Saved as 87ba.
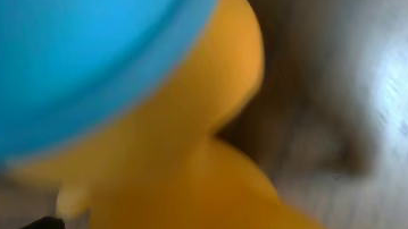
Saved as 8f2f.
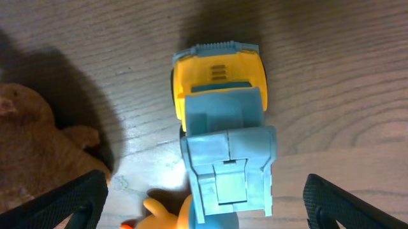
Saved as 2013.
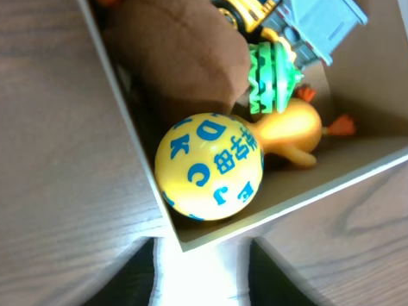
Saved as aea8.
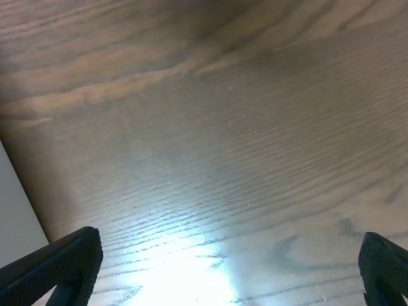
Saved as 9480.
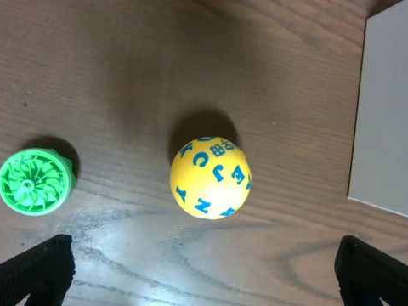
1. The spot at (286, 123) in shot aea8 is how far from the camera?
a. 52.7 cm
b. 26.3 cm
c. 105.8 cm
b.
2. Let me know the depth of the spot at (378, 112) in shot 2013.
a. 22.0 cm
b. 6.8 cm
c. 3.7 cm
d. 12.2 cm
a.
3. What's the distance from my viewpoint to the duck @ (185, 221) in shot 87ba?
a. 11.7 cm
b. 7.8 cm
b.
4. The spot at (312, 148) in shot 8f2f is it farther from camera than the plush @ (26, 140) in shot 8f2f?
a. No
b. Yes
b.
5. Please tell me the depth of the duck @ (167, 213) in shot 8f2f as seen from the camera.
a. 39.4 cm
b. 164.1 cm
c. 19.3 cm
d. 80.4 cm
c.
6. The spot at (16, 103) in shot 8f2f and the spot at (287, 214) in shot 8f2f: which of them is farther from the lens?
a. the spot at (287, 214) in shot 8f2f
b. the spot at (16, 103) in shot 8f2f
a.
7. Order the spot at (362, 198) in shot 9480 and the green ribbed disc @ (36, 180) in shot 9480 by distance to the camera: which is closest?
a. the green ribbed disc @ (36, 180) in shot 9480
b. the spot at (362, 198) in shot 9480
a.
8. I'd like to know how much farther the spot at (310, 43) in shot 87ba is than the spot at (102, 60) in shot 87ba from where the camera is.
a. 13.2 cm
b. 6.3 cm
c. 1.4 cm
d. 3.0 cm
d.
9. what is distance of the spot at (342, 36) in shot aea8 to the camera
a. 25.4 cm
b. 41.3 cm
a.
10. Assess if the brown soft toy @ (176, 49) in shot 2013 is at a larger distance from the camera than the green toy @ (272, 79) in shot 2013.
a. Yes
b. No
b.
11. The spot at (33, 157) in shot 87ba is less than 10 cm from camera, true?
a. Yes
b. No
a.
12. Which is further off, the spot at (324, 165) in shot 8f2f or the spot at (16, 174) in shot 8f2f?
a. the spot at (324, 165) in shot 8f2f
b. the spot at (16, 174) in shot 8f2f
a.
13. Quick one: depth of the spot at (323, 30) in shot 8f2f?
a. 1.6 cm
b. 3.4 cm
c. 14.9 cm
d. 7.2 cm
c.
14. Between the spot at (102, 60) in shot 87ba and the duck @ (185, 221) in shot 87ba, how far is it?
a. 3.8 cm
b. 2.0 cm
a.
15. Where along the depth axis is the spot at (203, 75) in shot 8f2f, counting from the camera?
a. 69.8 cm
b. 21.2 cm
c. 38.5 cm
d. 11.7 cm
d.
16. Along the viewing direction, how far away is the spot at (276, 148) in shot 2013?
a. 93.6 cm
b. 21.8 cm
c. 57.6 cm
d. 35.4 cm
b.
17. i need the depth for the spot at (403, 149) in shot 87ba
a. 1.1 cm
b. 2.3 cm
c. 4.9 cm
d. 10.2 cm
d.
